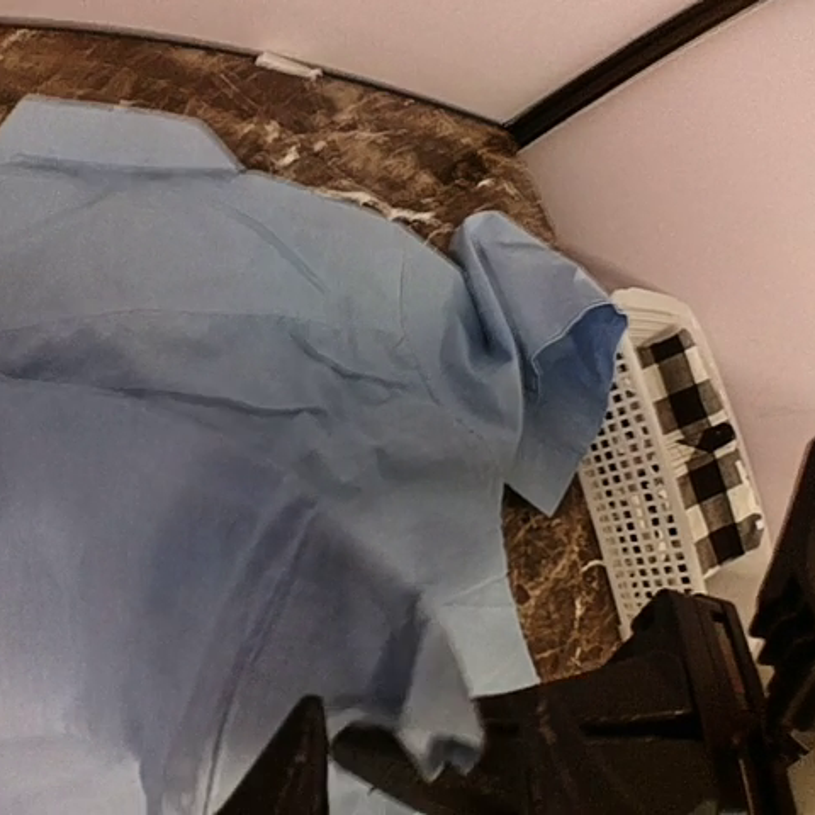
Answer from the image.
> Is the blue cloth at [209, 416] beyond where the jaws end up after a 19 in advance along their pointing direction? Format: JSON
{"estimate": false}
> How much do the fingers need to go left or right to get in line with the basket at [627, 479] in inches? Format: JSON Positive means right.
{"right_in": 6.9}
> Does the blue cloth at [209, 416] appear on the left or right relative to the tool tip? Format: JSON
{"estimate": "left"}
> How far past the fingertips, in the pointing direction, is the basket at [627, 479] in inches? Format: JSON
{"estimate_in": 13.1}
